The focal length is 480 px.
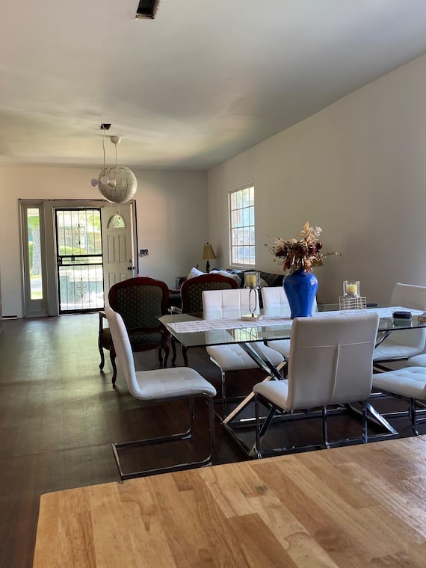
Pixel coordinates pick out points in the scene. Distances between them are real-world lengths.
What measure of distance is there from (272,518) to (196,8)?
3228 mm

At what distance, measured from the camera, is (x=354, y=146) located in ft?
16.6

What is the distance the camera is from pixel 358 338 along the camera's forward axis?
2538 mm

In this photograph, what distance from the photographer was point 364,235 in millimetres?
4987

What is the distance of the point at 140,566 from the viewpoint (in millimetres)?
647

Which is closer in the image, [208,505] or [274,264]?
[208,505]

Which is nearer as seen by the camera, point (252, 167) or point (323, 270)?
point (323, 270)

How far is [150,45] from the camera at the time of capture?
3.71 meters

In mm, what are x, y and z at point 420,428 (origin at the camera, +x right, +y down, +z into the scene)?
(1391, 969, 3237)

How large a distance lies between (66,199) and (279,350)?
6727 mm

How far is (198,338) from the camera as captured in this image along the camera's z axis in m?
2.78

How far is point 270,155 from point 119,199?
2.38 meters

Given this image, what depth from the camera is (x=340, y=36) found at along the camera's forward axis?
11.9 ft

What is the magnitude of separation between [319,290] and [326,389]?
3629mm

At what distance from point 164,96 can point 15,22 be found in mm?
1922

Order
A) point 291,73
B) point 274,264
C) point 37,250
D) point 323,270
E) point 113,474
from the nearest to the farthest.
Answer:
point 113,474 < point 291,73 < point 323,270 < point 274,264 < point 37,250

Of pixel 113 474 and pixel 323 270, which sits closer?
pixel 113 474

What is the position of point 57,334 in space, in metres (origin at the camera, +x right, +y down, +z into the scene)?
(-2.37, 0.77, 7.30)

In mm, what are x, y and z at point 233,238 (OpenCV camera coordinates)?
(387, -853, 9027)

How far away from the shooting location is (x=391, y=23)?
3.42 metres

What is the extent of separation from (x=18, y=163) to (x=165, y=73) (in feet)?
17.5

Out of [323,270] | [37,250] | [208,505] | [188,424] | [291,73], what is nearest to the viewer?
[208,505]

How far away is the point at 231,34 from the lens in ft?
11.6
